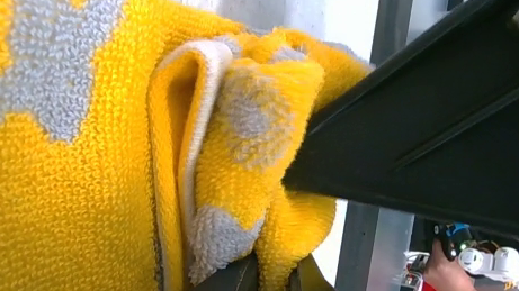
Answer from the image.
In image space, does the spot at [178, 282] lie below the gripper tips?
Yes.

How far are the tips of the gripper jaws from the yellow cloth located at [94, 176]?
The gap is 71 millimeters.

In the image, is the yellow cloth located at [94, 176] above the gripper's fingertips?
Yes.

